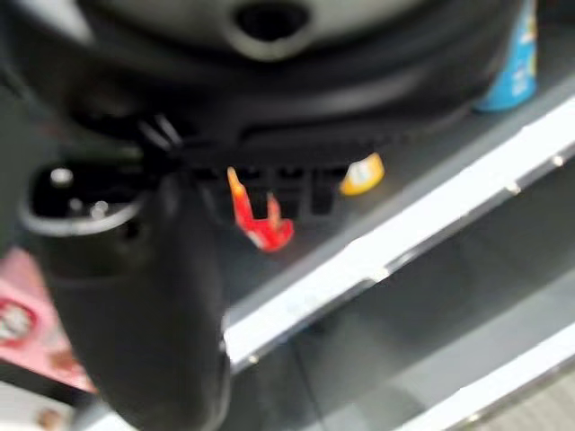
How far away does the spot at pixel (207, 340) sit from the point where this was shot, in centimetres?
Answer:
7.5
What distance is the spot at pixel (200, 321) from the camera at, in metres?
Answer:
0.071
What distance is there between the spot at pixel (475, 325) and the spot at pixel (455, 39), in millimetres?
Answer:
605
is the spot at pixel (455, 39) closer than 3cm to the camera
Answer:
No
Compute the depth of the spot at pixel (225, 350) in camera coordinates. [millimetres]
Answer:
88
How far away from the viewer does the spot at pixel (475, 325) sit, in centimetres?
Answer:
50.3
